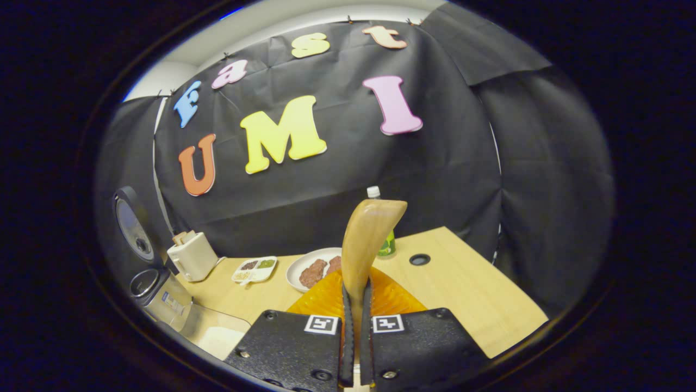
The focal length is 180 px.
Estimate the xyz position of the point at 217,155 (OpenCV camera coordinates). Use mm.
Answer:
(-591, -222, 602)

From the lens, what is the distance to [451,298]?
0.746 feet

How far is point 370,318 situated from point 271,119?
0.769 metres

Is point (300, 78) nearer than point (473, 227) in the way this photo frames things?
Yes

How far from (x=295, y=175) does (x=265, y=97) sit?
0.439m

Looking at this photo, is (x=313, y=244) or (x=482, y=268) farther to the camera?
(x=313, y=244)

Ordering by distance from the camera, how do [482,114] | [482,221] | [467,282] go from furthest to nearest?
[482,221]
[482,114]
[467,282]

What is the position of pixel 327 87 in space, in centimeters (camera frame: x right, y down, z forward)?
(-9.1, -52.6, 58.3)

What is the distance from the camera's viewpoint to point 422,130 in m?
0.589

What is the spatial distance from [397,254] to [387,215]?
0.395m

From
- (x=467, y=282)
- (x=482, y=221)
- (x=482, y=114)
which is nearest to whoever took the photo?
(x=467, y=282)

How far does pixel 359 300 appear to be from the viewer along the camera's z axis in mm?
93

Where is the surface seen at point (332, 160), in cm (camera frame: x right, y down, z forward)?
(-6.0, -15.9, 62.1)

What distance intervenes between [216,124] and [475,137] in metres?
1.185

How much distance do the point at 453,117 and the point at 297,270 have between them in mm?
850

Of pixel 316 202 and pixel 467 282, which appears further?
pixel 316 202

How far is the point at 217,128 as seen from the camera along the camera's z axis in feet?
1.910

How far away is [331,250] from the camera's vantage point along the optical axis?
1.623 feet

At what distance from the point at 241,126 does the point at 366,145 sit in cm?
55.1

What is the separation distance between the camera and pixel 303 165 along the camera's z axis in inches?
24.78

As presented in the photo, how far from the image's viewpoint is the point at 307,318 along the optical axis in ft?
0.204

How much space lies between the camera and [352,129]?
1.966ft

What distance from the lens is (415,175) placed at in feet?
2.061
